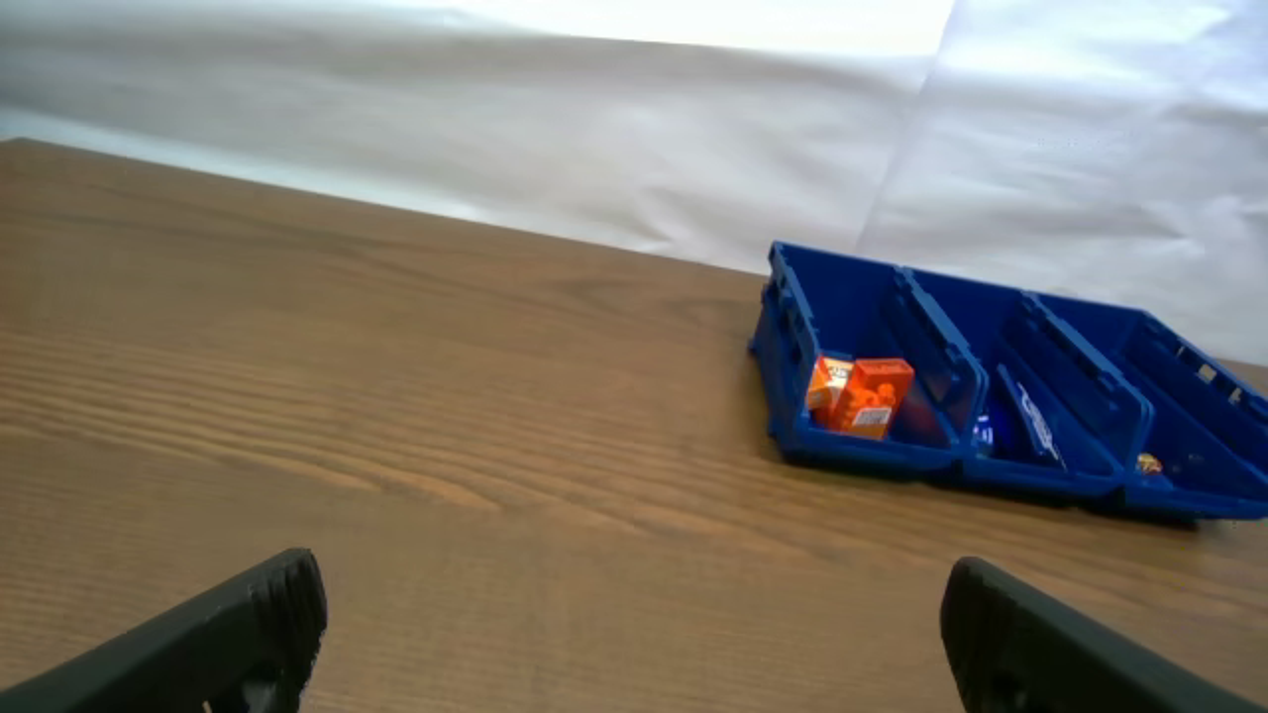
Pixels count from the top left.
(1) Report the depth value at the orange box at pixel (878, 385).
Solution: 37.9 cm
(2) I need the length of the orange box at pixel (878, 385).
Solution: 5.0 cm
